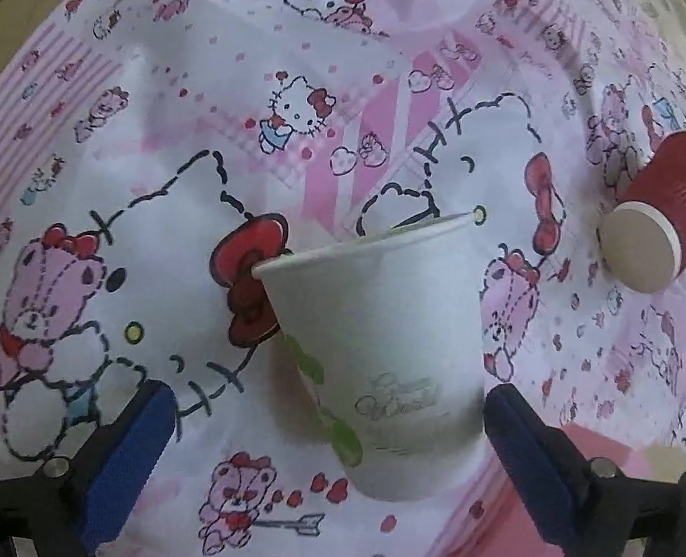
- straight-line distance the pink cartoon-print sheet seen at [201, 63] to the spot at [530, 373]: 21.2 cm
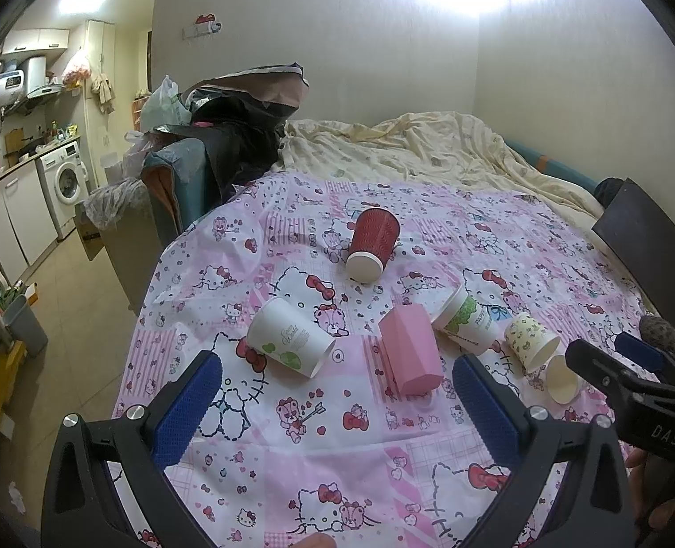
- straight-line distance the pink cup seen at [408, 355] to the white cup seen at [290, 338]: 12.7 cm
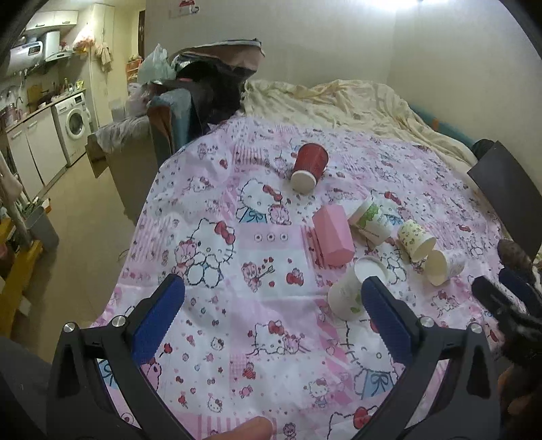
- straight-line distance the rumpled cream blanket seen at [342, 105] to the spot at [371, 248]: 121.7 cm
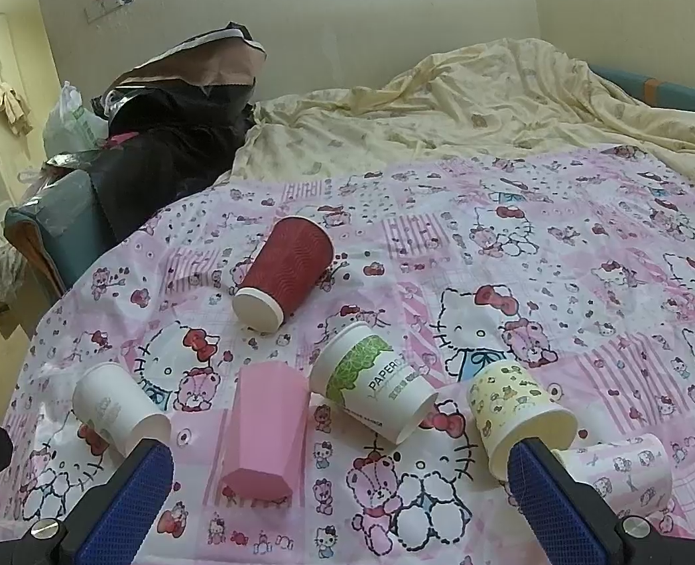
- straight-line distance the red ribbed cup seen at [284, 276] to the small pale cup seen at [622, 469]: 36.9 cm
